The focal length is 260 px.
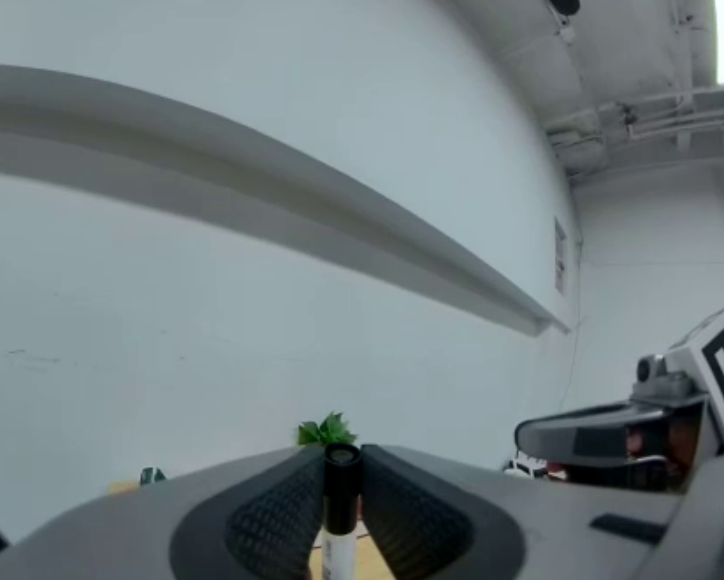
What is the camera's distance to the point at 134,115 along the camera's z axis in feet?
1.240

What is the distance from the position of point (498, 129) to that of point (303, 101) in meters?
1.224

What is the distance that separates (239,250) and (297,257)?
6.03 inches

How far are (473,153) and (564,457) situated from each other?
1166 mm

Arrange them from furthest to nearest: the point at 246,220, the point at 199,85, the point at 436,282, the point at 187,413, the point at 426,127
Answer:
the point at 436,282, the point at 426,127, the point at 246,220, the point at 187,413, the point at 199,85

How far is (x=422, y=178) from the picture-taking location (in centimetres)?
77.4

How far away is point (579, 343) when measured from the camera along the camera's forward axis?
219.1cm

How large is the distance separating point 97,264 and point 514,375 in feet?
6.949

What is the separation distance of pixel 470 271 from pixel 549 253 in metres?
1.022

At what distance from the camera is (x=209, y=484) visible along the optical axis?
6.1 cm

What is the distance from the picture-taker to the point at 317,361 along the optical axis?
0.707 metres

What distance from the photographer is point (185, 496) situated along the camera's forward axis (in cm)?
5.2

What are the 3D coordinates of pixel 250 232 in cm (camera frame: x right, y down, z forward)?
(-26.8, -14.2, 60.8)

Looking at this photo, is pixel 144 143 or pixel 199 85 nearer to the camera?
pixel 199 85

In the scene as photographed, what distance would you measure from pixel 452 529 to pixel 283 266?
2.163ft

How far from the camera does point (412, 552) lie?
65 millimetres

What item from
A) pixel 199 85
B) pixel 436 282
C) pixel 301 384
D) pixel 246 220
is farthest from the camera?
pixel 436 282

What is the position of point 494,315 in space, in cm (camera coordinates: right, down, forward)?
(75.2, 13.5, 142.2)

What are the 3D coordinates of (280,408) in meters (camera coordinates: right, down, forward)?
(-0.212, 0.309, 0.628)

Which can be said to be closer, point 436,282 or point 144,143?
point 144,143

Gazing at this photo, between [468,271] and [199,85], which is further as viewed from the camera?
[468,271]

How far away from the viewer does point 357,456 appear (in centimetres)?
10.0

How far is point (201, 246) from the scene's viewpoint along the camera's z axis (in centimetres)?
53.2
